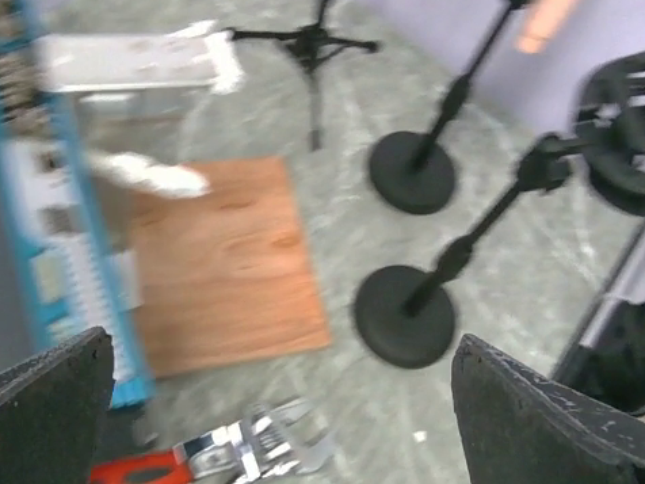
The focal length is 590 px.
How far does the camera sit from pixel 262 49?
0.739 m

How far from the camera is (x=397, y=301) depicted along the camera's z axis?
0.587 m

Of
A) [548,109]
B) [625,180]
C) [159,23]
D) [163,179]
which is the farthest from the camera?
[548,109]

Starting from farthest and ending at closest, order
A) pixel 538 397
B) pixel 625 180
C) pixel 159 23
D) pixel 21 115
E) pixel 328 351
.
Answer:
pixel 159 23 > pixel 328 351 > pixel 625 180 > pixel 21 115 > pixel 538 397

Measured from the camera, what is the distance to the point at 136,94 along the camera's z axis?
345mm

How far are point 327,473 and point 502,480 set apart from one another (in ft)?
1.408

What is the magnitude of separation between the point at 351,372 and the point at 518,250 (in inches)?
10.00

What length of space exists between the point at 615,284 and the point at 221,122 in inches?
19.23

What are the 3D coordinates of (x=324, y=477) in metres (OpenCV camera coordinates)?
(0.002, 0.208, 0.505)

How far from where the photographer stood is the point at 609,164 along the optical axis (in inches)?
13.49

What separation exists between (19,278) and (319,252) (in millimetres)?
385

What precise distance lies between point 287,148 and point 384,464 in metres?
0.356

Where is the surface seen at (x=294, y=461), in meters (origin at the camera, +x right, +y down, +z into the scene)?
(-0.024, 0.187, 0.487)

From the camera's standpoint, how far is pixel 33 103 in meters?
0.305

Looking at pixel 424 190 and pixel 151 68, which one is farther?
pixel 424 190

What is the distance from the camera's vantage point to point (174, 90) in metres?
0.346

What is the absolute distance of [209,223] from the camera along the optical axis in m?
0.590

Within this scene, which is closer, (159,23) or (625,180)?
(625,180)

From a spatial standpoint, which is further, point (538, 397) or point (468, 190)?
point (468, 190)

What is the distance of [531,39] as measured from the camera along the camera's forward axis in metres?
0.522

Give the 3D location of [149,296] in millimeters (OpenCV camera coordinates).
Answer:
(-161, 51, 539)

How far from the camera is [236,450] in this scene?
18.58 inches

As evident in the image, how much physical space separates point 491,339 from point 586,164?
296 mm
